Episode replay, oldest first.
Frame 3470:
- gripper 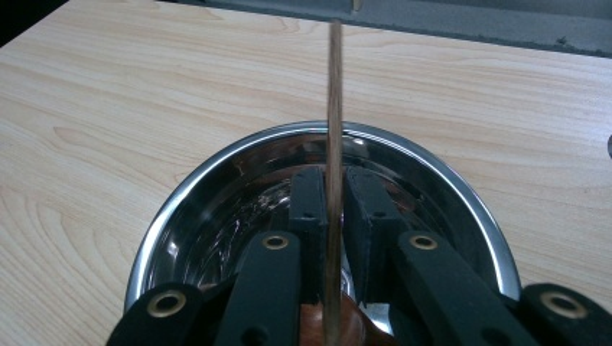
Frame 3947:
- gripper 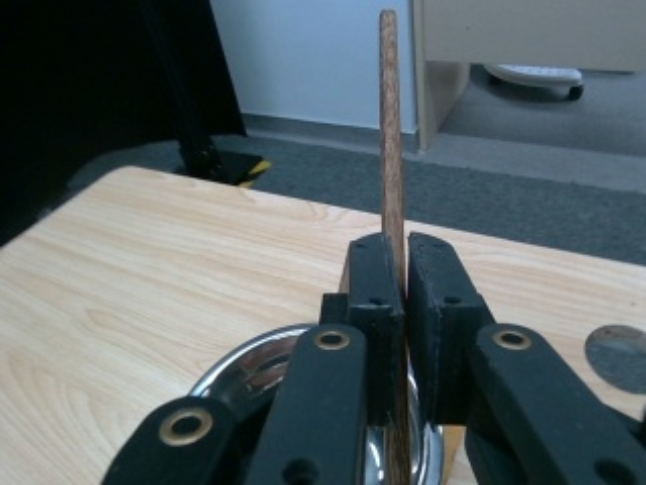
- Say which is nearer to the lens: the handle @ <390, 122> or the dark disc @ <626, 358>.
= handle
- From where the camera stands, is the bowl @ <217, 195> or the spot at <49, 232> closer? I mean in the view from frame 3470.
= bowl @ <217, 195>
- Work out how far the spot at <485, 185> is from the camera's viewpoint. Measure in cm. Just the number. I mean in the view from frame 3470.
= 17.5
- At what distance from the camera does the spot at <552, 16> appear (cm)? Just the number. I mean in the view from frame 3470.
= 117.3
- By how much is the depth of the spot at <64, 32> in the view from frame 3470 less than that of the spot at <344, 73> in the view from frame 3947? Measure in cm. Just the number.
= 116.9
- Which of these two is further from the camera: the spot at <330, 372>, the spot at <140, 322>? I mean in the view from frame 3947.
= spot at <140, 322>
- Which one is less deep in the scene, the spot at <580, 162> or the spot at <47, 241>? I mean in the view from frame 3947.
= spot at <47, 241>
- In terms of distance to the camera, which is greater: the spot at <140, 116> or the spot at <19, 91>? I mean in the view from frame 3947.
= spot at <140, 116>
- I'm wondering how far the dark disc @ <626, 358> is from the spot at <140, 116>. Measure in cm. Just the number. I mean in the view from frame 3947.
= 153.8
